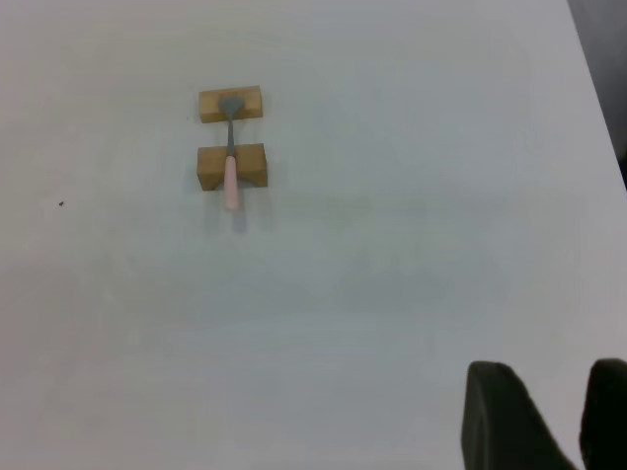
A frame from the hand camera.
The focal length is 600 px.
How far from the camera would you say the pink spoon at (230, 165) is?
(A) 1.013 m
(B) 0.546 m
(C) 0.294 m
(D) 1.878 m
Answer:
(B)
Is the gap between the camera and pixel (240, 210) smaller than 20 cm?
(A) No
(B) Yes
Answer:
(A)
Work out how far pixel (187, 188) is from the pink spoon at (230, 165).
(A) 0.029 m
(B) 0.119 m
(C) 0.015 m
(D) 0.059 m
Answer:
(D)
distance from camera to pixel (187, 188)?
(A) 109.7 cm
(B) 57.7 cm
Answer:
(B)
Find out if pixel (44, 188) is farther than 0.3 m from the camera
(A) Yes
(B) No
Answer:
(A)
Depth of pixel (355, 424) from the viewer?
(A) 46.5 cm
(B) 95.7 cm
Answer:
(A)
